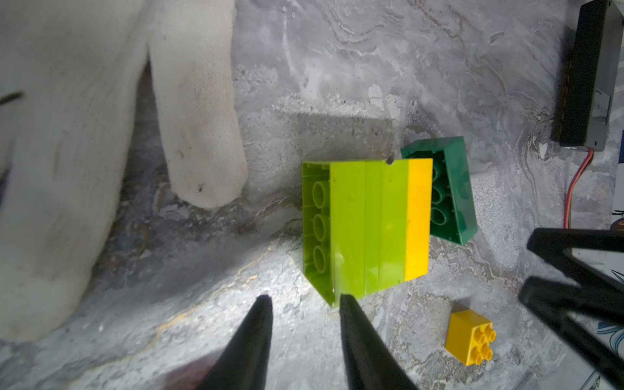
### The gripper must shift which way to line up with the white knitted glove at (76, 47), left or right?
Left

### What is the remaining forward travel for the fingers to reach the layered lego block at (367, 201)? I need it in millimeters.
21 mm

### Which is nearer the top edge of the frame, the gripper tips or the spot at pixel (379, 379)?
The gripper tips

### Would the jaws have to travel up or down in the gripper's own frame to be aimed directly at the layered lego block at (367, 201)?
Up

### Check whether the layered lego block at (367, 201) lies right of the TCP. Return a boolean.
True

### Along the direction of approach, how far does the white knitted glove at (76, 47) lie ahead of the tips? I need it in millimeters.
22 mm

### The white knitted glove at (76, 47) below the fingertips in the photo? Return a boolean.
False

